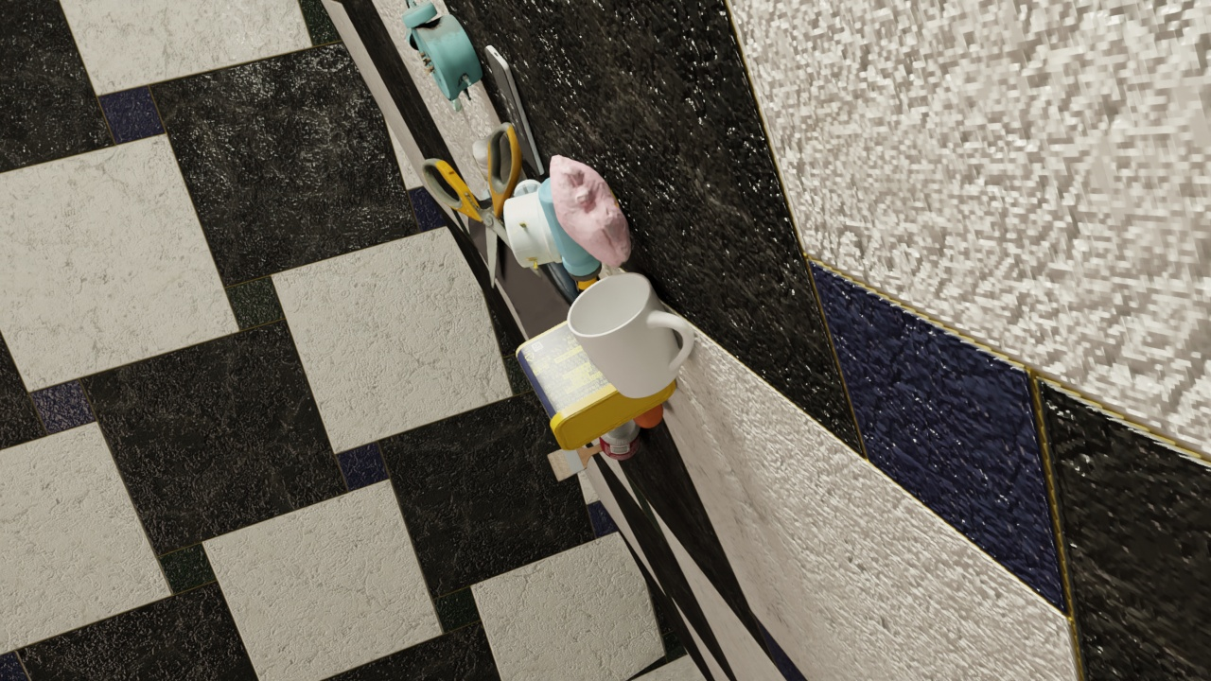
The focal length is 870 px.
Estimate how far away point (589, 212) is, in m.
0.698
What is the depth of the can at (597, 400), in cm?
90.5
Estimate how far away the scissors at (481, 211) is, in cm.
102.7
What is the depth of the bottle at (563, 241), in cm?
86.4
